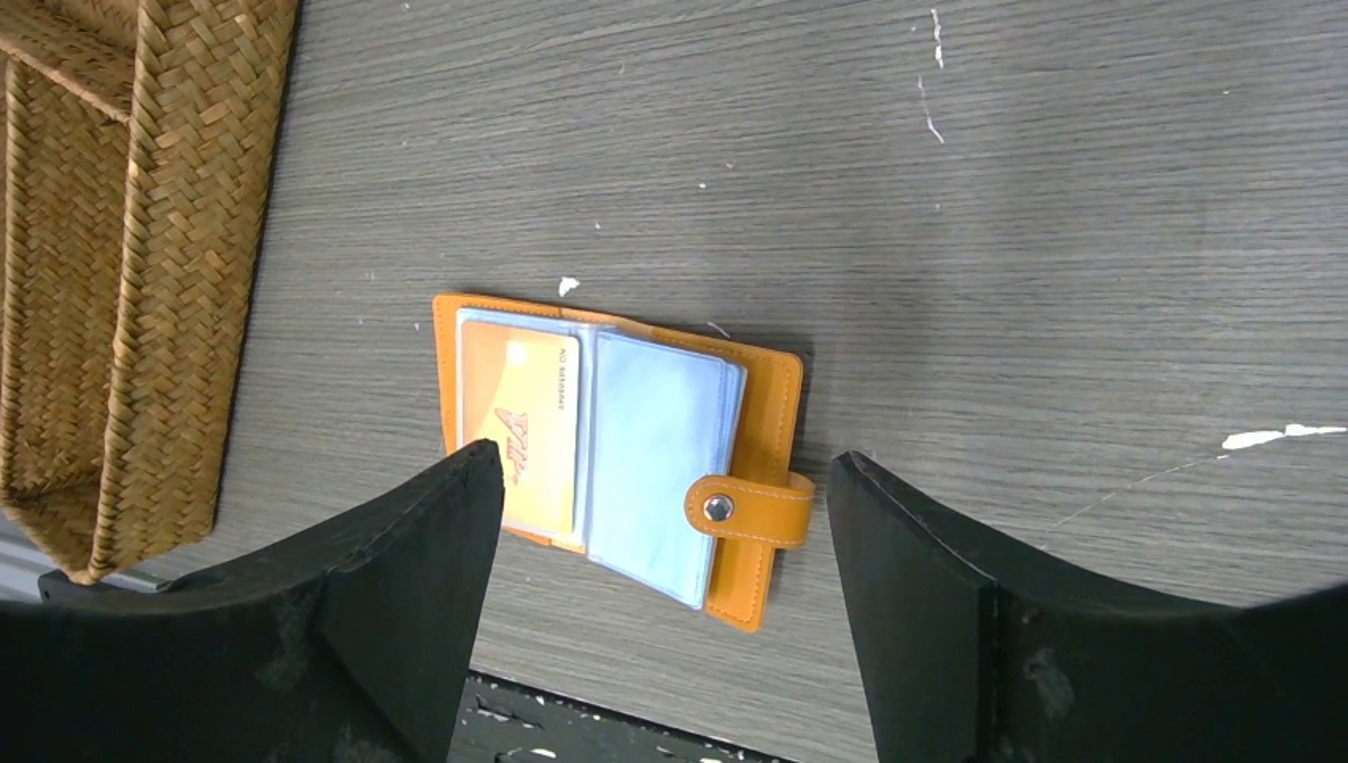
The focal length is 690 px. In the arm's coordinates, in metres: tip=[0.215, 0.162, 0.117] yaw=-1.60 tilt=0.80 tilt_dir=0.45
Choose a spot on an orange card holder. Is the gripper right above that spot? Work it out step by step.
Orange card holder: at (746, 507)
Going straight down, the gripper lands at: (783, 388)
Gap right in the image ≈ -0.006 m
Gap up in the image ≈ -0.037 m
Image right, in the arm's axes = (cos(yaw), sin(yaw)) = (cos(-1.60), sin(-1.60)) = (-0.029, -1.000)
Image up, in the arm's axes = (-sin(yaw), cos(yaw)) = (1.000, -0.029)
Move = gap right × image right + gap up × image up = -0.006 × (-0.029, -1.000) + (-0.037) × (1.000, -0.029) = (-0.037, 0.007) m
Goal = tip + move = (0.215, 0.162) + (-0.037, 0.007) = (0.178, 0.169) m
Distance to move = √((-0.037)² + 0.007²) = 0.038 m
Lined up (within 0.02 m)? 0.038 ≥ 0.02, so no
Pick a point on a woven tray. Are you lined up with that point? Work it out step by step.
Woven tray: at (142, 78)
Going straight down, the gripper lands at: (783, 388)
Gap right in the image ≈ -0.232 m
Gap up in the image ≈ 0.107 m
Image right, in the arm's axes = (cos(yaw), sin(yaw)) = (cos(-1.60), sin(-1.60)) = (-0.029, -1.000)
Image up, in the arm's axes = (-sin(yaw), cos(yaw)) = (1.000, -0.029)
Move = gap right × image right + gap up × image up = -0.232 × (-0.029, -1.000) + 0.107 × (1.000, -0.029) = (0.114, 0.229) m
Goal = tip + move = (0.215, 0.162) + (0.114, 0.229) = (0.329, 0.391) m
Distance to move = √(0.114² + 0.229²) = 0.256 m
Lined up (within 0.02 m)? 0.256 ≥ 0.02, so no
